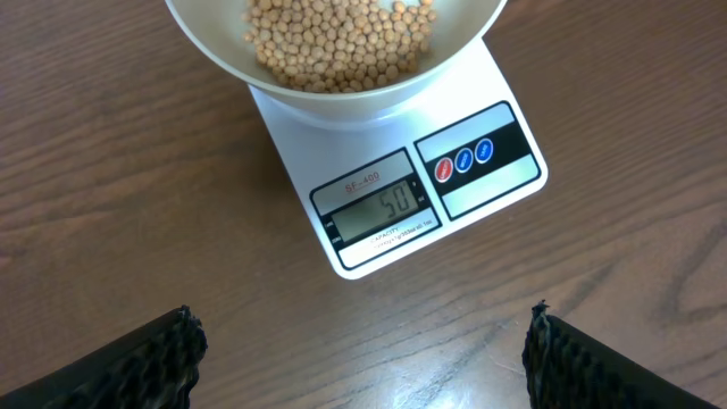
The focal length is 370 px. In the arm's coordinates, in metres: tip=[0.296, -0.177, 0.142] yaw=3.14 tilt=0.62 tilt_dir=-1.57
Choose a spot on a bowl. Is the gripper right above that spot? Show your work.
Bowl: pixel (340, 68)
Going straight down, the gripper lands at: (364, 293)
Error right in the picture ≈ -0.015 m
Error up in the picture ≈ 0.132 m
Picture right, in the arm's axes = (cos(yaw), sin(yaw)) = (cos(3.14), sin(3.14)) = (-1.000, 0.002)
Picture up, in the arm's axes = (-sin(yaw), cos(yaw)) = (-0.002, -1.000)
Move = error right * picture right + error up * picture up = -0.015 * (-1.000, 0.002) + 0.132 * (-0.002, -1.000) = (0.015, -0.132) m
Goal = tip + move = (0.296, -0.177) + (0.015, -0.132) = (0.311, -0.309) m
Length of the move = sqrt(0.015^2 + (-0.132)^2) = 0.133 m
Lined up (within 0.02 m)? 0.133 >= 0.02, so no
